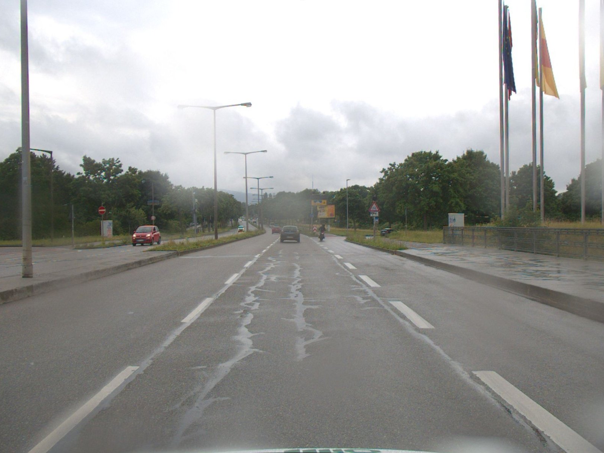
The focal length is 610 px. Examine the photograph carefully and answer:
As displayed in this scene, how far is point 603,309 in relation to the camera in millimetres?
10634

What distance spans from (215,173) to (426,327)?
38.6m

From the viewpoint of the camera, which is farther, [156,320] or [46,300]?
[46,300]

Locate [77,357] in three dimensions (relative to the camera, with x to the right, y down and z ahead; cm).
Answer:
(-251, 140, 682)

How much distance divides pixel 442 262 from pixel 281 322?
13851 mm

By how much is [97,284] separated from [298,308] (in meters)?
5.82

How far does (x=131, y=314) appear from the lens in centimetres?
991

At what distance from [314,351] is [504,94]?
172 feet

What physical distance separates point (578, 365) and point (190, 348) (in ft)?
14.7

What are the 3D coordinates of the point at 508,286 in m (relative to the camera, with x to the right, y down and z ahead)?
(5.10, 1.41, 15.09)

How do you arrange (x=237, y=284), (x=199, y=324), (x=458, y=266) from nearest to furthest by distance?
(x=199, y=324) → (x=237, y=284) → (x=458, y=266)

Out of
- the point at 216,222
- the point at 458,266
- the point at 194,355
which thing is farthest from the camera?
the point at 216,222

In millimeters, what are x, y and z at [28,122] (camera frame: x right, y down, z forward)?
(-6073, -2213, 13526)

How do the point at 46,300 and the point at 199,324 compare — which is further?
the point at 46,300

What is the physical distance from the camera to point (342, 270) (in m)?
19.5

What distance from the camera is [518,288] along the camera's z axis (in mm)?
14631

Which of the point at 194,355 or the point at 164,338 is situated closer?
the point at 194,355

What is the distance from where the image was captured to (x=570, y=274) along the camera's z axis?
15487mm

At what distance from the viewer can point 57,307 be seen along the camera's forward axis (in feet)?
34.5

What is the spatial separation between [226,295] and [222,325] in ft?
12.7

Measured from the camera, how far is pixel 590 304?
11.1 metres

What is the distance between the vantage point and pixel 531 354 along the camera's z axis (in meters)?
7.26

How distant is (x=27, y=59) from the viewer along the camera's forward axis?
13.5m
